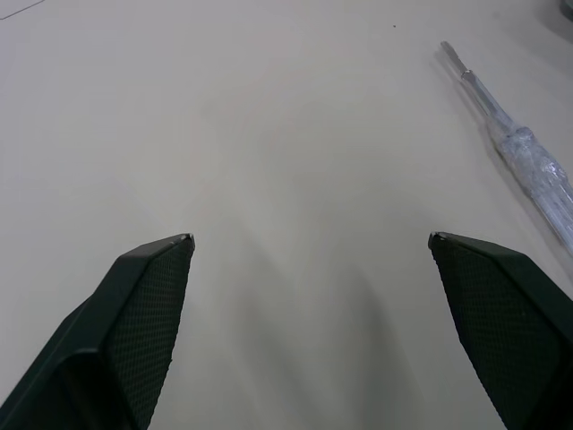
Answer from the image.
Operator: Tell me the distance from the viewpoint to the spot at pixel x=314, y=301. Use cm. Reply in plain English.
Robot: Somewhere near 12.9 cm.
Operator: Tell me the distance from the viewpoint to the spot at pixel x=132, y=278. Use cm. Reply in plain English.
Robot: Somewhere near 6.7 cm.
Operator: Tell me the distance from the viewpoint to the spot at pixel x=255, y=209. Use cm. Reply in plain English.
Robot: Somewhere near 14.8 cm.
